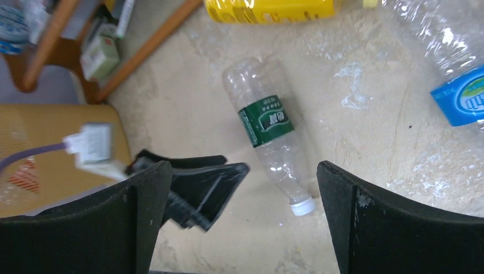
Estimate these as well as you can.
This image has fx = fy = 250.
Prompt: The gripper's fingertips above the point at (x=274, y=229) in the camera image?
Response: Yes.

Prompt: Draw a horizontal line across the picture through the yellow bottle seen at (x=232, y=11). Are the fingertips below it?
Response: Yes.

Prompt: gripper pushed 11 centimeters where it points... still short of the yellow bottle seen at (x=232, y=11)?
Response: Yes.

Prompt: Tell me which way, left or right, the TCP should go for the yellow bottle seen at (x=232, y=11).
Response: Left.

